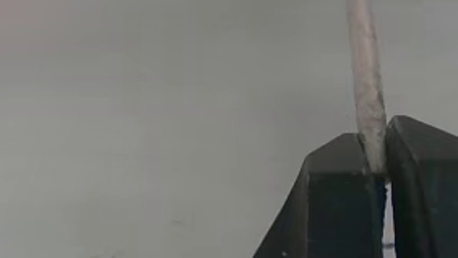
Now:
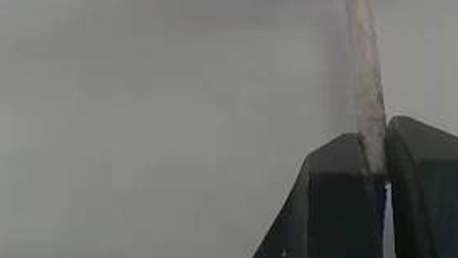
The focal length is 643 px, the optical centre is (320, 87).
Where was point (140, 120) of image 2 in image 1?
[315, 86]
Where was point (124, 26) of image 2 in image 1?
[286, 15]
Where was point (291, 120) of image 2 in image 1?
[431, 85]
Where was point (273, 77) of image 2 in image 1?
[411, 53]
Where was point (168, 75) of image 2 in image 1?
[329, 52]
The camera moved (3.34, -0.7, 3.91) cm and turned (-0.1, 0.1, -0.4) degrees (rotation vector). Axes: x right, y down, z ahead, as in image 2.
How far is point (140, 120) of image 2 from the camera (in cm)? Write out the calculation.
Match in image 1: (315, 86)
Lens distortion: small
Corrected for the turn = (315, 86) rotated by (0.1, -0.1, 0.4) degrees = (314, 85)
Disparity in x = 314 - 140 = 174 px
Pixels from centre = 314 - 320 = -6 px
Depth = (focal length × move right - pixels from centre × move ahead) / disparity = (643 × 3.34 - (-6) × 3.91) / 174 = (2147.62 - (-23.46)) / 174 = 2171.08 / 174 = 12.5 cm
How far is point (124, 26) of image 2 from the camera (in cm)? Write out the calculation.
Match in image 1: (286, 15)
Lens distortion: small
Corrected for the turn = (286, 15) rotated by (0.1, -0.1, 0.4) degrees = (285, 14)
Disparity in x = 285 - 124 = 161 px
Pixels from centre = 285 - 320 = -35 px
Depth = (focal length × move right - pixels from centre × move ahead) / disparity = (643 × 3.34 - (-35) × 3.91) / 161 = (2147.62 - (-136.85)) / 161 = 2284.47 / 161 = 14.2 cm
